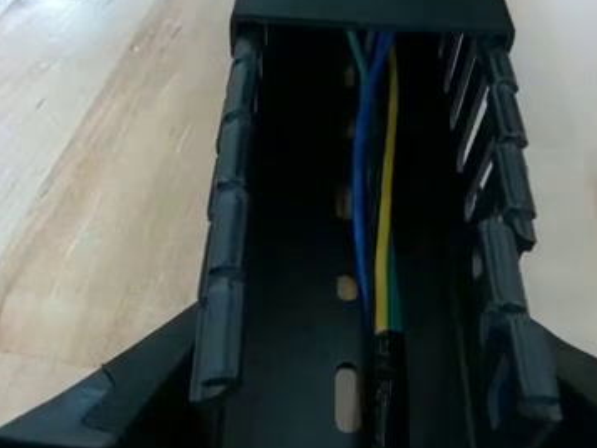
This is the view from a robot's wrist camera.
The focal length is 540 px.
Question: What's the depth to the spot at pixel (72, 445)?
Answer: 53mm

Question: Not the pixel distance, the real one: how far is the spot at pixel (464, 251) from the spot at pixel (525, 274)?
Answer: 17mm

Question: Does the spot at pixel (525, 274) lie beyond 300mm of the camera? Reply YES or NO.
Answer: NO

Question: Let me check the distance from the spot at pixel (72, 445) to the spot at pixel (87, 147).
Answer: 88mm

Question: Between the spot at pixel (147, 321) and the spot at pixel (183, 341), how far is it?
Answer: 22mm

